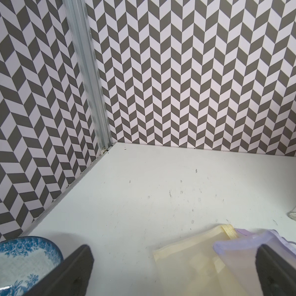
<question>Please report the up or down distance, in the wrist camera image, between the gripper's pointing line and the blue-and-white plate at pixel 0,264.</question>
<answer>9.5 cm down</answer>
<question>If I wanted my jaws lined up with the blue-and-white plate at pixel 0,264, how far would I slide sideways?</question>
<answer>18.3 cm to the left</answer>
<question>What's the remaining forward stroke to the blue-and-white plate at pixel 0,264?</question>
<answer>5.1 cm</answer>
